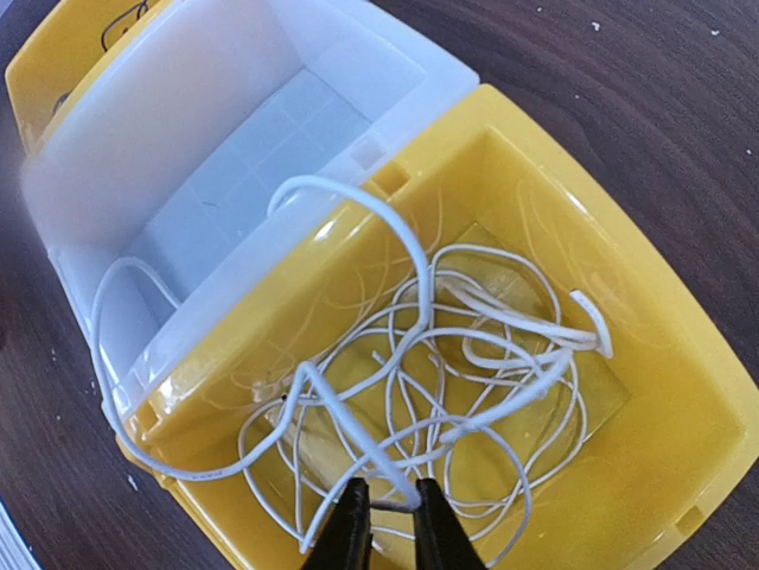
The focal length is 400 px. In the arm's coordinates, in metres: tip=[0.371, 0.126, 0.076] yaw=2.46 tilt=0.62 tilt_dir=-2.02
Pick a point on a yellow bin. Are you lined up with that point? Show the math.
Yellow bin: at (673, 406)
Spot straight below the gripper: (414, 449)
Offset right in the picture ≈ 0.084 m
Offset up in the picture ≈ 0.017 m
Picture right, in the arm's axes = (cos(yaw), sin(yaw)) = (cos(2.46), sin(2.46)) = (-0.777, 0.630)
Picture up, in the arm's axes = (-sin(yaw), cos(yaw)) = (-0.630, -0.777)
Move = offset right * picture right + offset up * picture up = 0.084 * (-0.777, 0.630) + 0.017 * (-0.630, -0.777) = (-0.076, 0.040) m
Target = tip + move = (0.371, 0.126) + (-0.076, 0.040) = (0.295, 0.166) m
Length of the move = sqrt((-0.076)^2 + 0.040^2) = 0.086 m
Lined up (within 0.02 m)? 0.086 >= 0.02, so no
